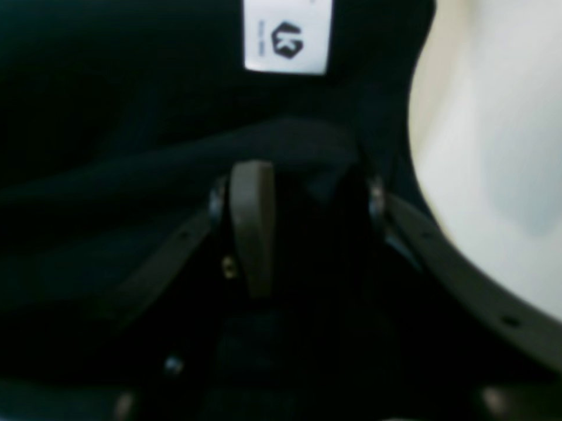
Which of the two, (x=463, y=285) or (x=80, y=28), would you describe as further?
(x=80, y=28)

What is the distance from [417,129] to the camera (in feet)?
0.484

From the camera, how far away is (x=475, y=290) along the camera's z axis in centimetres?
6.0

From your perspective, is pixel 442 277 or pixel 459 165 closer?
pixel 442 277

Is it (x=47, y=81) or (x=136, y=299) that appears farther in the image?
(x=47, y=81)

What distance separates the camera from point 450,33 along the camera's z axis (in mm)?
150

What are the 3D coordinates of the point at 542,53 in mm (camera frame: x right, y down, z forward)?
(133, -80, 151)

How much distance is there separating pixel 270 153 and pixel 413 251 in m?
0.071

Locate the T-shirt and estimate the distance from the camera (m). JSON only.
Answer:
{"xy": [79, 145], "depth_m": 0.136}

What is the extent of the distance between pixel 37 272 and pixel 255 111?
108mm

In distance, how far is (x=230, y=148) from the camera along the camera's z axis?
5.10 inches

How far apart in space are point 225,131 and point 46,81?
0.072 meters

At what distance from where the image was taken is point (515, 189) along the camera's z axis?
14.9cm

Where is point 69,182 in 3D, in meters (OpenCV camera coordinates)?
(-0.081, -0.011, 0.131)

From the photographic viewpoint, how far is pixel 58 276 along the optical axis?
5.25 inches

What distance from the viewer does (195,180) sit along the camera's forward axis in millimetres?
130

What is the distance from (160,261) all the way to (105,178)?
0.235ft

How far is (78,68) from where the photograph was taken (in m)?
0.134
